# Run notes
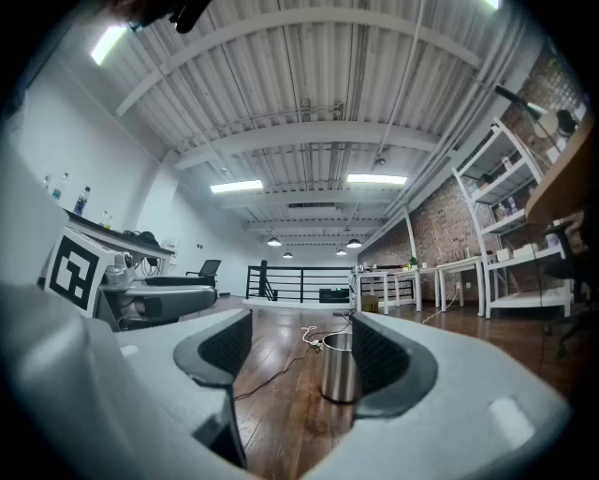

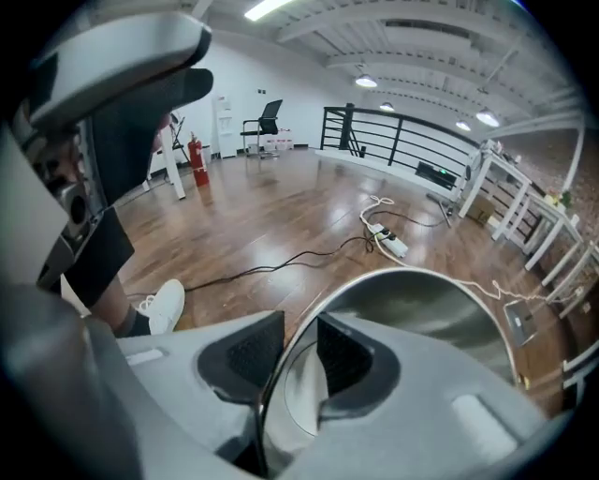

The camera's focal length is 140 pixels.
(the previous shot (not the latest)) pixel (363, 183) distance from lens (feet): 10.7
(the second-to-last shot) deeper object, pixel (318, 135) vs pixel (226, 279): pixel (226, 279)
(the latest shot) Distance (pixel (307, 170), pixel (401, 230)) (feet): 3.9
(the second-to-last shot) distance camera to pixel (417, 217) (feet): 9.7
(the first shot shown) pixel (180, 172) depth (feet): 7.4
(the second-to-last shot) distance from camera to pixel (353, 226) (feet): 16.9
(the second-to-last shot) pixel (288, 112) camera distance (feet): 5.5
